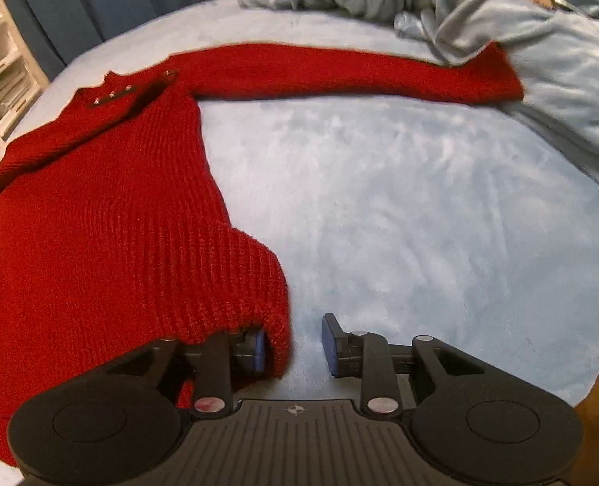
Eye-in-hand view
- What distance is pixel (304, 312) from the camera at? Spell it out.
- one hundred sixty-four millimetres
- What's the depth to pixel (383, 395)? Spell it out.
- sixty-one millimetres
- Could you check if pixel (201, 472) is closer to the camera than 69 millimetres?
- yep
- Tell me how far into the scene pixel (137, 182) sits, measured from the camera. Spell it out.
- two hundred twenty-one millimetres
